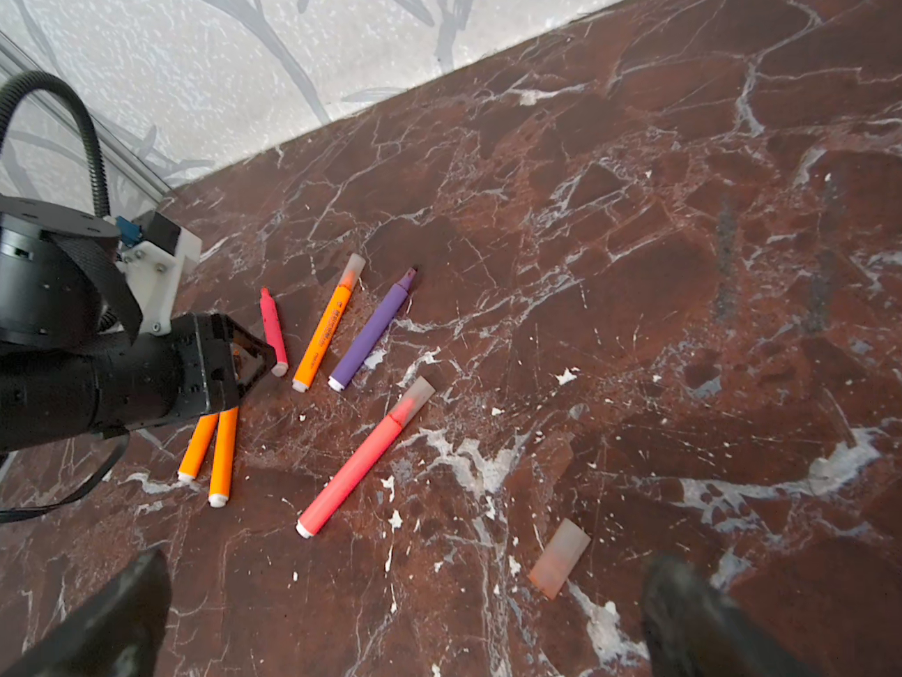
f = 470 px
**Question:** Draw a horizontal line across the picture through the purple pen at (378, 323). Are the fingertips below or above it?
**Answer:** below

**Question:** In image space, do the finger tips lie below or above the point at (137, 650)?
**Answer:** above

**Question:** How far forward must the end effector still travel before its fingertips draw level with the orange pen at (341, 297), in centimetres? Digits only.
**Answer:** 33.5

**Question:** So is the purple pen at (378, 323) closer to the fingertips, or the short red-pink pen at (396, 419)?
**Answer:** short red-pink pen

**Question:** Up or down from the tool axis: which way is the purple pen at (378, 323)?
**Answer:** down

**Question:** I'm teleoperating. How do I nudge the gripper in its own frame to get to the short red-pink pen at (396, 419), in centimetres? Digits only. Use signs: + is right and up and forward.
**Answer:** [0.1, -13.5, 20.5]

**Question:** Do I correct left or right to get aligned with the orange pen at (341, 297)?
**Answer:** left

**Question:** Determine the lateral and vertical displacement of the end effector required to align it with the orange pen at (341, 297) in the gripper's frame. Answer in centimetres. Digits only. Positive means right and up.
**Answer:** [-5.1, -10.7]

